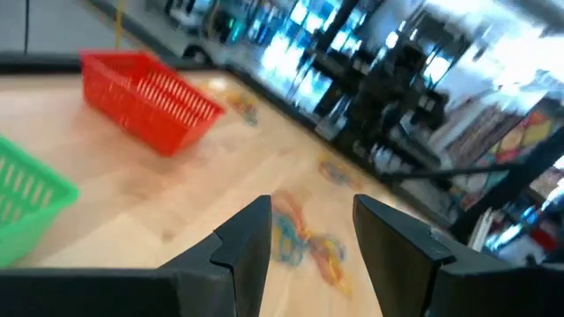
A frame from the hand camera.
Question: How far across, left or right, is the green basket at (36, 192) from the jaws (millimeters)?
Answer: Probably 163 mm left.

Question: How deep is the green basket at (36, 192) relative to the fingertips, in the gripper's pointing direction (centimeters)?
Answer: The green basket at (36, 192) is 6.0 cm ahead.

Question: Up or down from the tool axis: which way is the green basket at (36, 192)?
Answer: You'd move down.

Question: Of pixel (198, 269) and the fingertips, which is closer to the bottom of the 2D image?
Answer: Pixel (198, 269) is closer to the bottom edge than the fingertips.

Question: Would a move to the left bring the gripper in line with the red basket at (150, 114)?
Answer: Yes.

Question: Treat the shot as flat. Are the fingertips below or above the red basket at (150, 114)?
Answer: In the shot, the fingertips are below the red basket at (150, 114).

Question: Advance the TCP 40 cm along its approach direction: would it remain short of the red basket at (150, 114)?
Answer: No.

